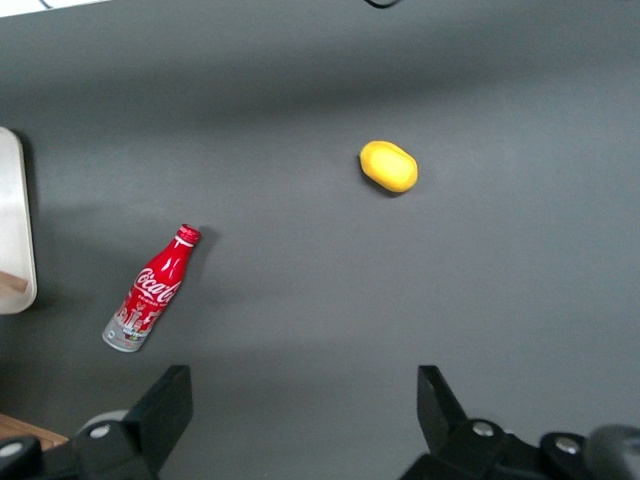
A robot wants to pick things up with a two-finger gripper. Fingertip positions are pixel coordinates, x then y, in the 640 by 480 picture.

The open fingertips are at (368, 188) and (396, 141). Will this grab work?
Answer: Yes

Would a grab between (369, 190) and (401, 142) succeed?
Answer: Yes

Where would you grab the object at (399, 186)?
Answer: [[372, 189], [402, 146]]

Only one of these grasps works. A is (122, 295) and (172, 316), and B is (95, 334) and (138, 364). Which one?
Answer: A

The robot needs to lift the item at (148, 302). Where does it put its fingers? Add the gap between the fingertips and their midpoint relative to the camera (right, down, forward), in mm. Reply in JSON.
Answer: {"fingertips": [[130, 273], [183, 307]], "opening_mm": 90, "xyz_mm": [-237, 70, 544]}

